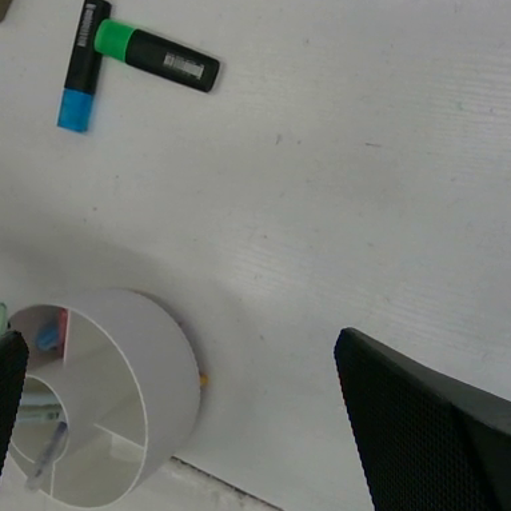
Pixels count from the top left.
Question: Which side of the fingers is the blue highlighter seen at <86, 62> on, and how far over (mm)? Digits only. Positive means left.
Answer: 79

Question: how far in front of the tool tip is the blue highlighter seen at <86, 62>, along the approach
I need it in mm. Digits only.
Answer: 309

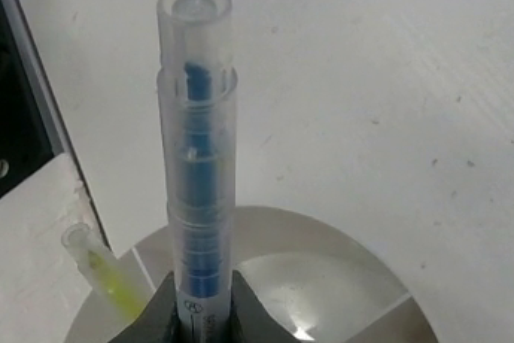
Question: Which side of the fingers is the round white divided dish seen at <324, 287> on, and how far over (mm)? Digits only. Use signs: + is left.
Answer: -51

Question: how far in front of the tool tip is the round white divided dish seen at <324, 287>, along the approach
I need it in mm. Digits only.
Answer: 54

